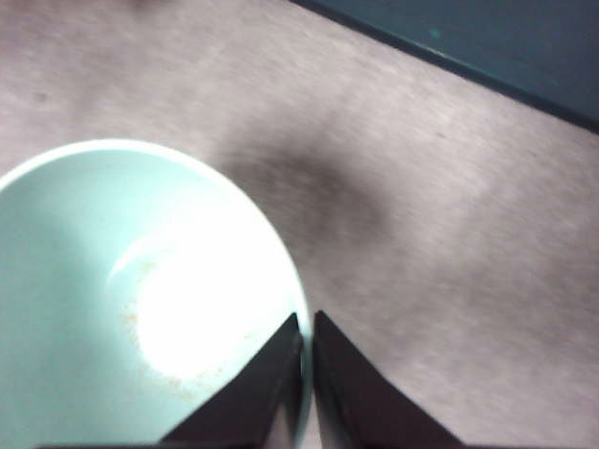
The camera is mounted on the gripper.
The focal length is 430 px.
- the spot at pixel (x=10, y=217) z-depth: 12.4 centimeters.
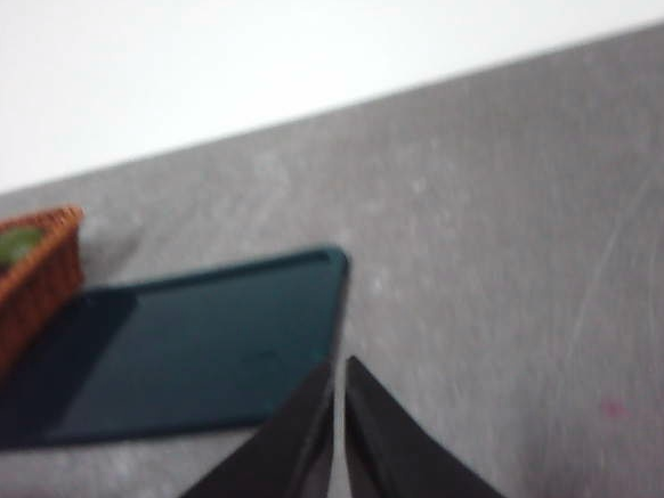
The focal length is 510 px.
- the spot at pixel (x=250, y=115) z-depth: 75.4 centimeters.
